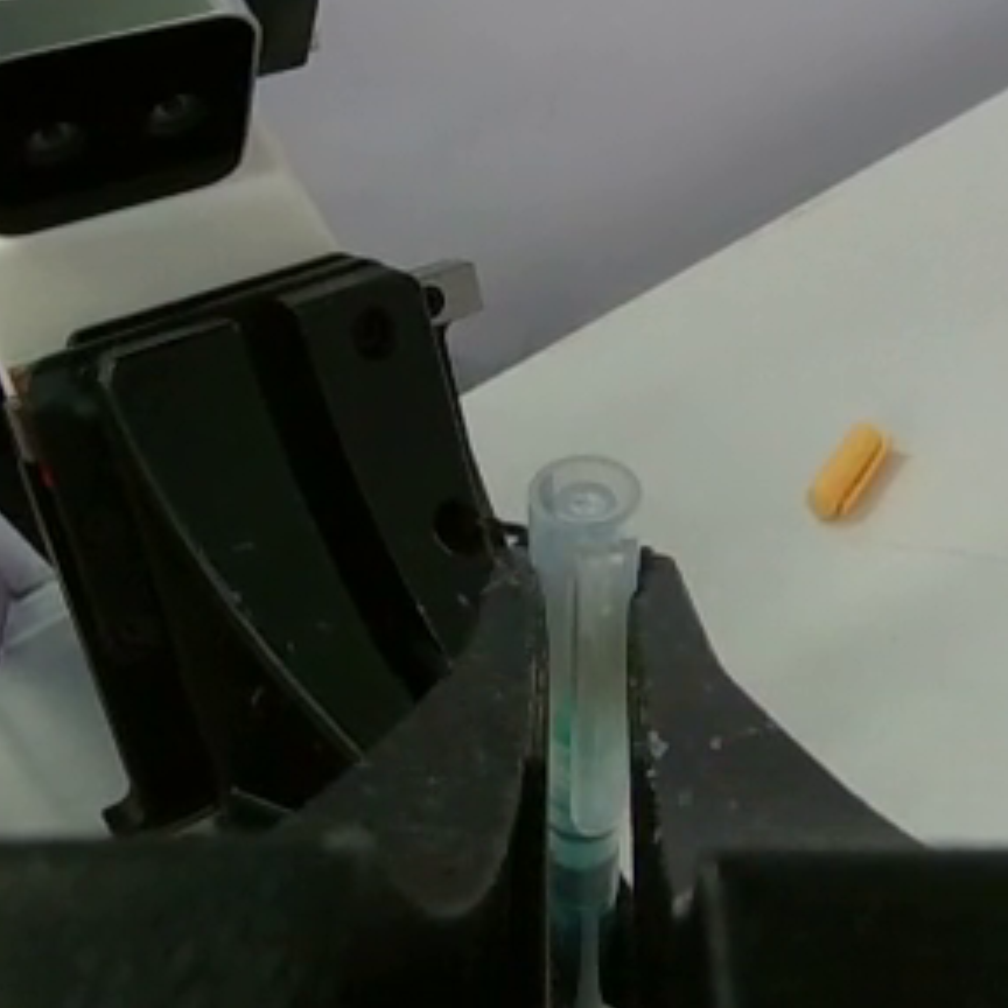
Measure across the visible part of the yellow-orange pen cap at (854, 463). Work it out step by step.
Actual span ≈ 4.5 cm
Edges: (819, 517), (877, 430)
Apparent span = sqrt((877 - 819)^2 + (517 - 430)^2) = 105 px
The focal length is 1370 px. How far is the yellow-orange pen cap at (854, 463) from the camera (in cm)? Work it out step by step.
Depth = focal length * actual span / apparent span = 1370 * 4.5 / 105 = 58.7 cm
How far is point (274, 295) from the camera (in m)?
0.208
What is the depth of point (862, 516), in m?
0.568
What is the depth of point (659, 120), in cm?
76.8
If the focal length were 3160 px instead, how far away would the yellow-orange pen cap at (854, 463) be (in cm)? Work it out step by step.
Depth = focal length * actual span / apparent span = 3160 * 4.5 / 105 = 135.4 cm
